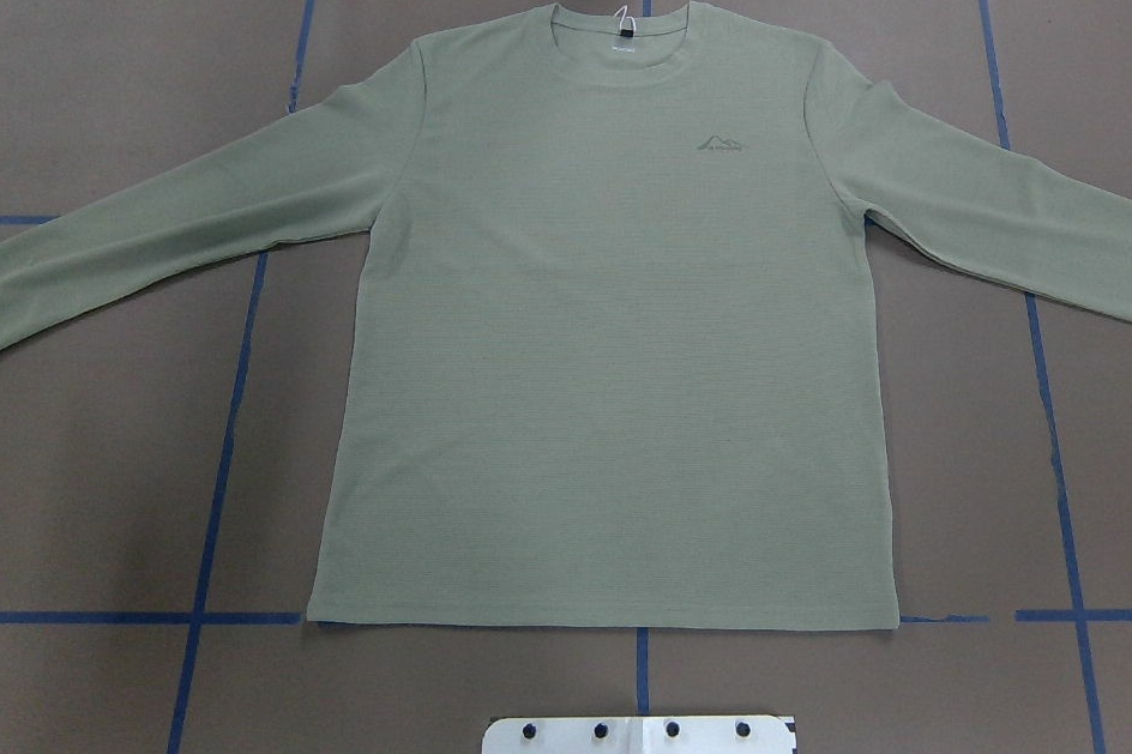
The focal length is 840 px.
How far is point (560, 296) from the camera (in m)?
0.865
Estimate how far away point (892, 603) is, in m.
0.757
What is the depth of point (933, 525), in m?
0.792
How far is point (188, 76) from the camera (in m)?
0.962
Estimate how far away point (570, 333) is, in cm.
85.3
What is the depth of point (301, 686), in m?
0.736
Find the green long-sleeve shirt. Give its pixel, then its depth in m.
(610, 355), 0.846 m
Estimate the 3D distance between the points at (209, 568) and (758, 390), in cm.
53.8
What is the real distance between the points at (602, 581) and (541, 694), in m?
0.107
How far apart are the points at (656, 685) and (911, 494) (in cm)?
29.4
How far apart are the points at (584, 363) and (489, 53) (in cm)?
39.8
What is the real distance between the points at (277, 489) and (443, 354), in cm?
19.7
